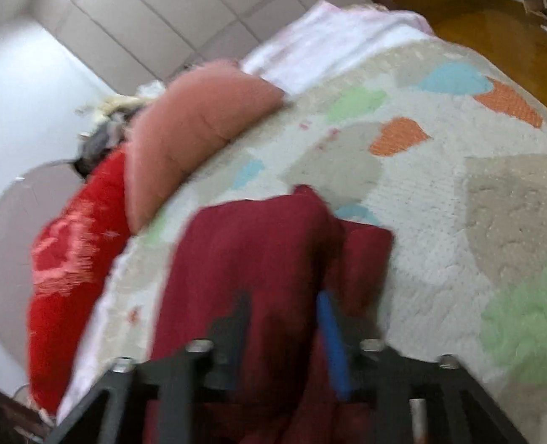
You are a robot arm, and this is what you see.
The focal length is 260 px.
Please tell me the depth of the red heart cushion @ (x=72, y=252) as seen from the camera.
approx. 54.3 cm

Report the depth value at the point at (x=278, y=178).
approx. 32.3 cm

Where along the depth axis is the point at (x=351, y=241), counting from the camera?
approx. 17.0 cm

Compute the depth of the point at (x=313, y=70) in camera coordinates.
approx. 50.0 cm

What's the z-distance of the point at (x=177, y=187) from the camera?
approx. 52.1 cm

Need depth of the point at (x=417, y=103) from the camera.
approx. 23.8 cm

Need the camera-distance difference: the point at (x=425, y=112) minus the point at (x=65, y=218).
approx. -42.6 cm

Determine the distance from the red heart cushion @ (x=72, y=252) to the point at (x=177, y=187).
approx. 37.2 cm

